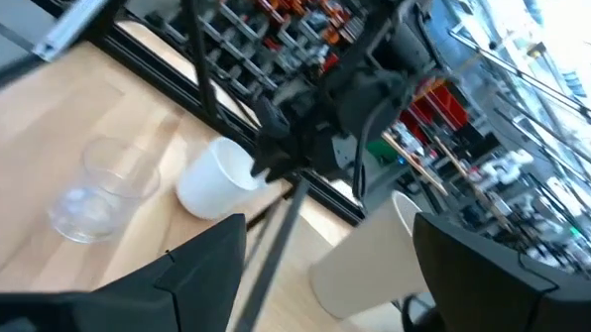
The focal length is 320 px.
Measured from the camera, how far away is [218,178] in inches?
16.31

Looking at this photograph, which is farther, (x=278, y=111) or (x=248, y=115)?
(x=248, y=115)

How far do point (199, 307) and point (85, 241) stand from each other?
0.312m

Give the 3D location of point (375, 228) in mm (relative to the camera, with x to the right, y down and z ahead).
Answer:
(63, 50, 253)

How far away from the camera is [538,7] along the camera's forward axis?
373.2 cm

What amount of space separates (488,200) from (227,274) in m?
4.105

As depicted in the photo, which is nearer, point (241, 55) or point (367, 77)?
point (367, 77)

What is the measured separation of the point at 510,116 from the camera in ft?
14.612

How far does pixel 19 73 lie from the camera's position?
0.383 m

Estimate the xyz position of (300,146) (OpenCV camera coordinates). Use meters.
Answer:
(0.007, -0.026, 0.430)

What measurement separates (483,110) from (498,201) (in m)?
1.569

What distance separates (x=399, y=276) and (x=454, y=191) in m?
3.823

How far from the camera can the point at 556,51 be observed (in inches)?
153.63

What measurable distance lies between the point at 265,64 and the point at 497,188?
2.950 m

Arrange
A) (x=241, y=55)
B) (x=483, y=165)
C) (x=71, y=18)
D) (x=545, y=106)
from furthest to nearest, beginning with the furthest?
1. (x=545, y=106)
2. (x=483, y=165)
3. (x=241, y=55)
4. (x=71, y=18)

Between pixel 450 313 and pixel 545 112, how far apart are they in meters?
5.396

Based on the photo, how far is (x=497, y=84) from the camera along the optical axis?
4.405 metres

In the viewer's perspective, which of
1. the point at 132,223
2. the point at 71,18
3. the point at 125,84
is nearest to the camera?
the point at 132,223

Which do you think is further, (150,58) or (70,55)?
(150,58)

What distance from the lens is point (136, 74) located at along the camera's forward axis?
0.548 metres

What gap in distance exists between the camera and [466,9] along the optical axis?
418.9 centimetres

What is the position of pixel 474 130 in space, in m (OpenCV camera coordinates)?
(2.535, -0.506, 4.501)

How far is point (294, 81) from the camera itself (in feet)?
7.161
